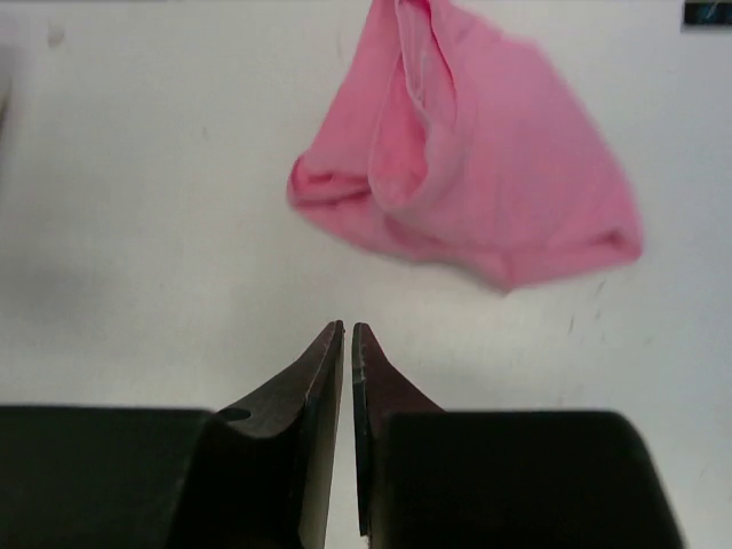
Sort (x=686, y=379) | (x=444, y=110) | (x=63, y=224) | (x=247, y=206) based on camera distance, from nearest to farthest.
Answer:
(x=686, y=379) → (x=444, y=110) → (x=247, y=206) → (x=63, y=224)

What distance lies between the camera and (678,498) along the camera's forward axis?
363 mm

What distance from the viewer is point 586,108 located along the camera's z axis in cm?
42.1

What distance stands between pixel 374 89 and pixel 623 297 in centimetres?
31.1

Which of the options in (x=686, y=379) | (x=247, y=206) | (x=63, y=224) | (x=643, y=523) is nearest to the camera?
(x=643, y=523)

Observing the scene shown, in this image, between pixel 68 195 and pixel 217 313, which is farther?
pixel 68 195

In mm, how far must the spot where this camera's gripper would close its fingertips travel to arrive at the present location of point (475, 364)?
287

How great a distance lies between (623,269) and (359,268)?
0.788 ft

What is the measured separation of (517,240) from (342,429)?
1.333 ft

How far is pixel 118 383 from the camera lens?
477mm

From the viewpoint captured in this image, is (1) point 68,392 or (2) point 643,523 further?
(1) point 68,392

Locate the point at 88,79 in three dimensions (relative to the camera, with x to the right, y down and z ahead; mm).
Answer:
(-338, -246, 539)

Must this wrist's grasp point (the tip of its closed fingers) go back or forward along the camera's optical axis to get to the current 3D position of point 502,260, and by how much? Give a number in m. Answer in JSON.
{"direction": "forward", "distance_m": 0.267}

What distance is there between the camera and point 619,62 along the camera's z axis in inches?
16.59

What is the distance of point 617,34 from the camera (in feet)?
1.396

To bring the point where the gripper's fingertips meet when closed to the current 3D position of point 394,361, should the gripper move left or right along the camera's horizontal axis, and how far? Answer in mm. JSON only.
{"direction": "right", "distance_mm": 32}

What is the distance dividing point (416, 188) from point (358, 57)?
160 millimetres

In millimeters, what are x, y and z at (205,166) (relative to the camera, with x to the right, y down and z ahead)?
(-177, -127, 491)

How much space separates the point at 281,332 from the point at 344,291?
0.076 meters

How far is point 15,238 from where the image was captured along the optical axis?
52.9 centimetres

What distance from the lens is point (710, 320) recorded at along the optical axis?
37.7cm

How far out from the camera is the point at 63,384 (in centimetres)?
49.0

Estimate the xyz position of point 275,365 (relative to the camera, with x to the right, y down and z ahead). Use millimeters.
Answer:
(-91, 84, 446)

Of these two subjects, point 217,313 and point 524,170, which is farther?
point 217,313

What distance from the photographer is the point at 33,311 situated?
51.1 cm

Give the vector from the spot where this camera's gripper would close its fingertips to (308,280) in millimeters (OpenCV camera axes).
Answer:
(-52, -17, 301)

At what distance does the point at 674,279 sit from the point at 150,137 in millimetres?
556
